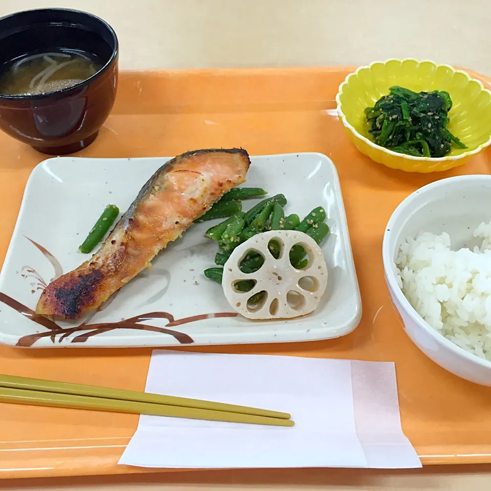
Comparing the green vegetable at pixel (x=413, y=123) with the green bean side dish at pixel (x=238, y=230) by longest dimension, the larger is the green bean side dish.
The estimated depth of the grilled salmon fillet from the camera is 44 cm.
Measured along its longest side, the white paper napkin is about 14 cm.
Between the white paper napkin and the green vegetable at pixel (x=413, y=123), the more distant from the lens is the green vegetable.
The green bean side dish at pixel (x=238, y=230) appears at a camera distance of 45 cm.
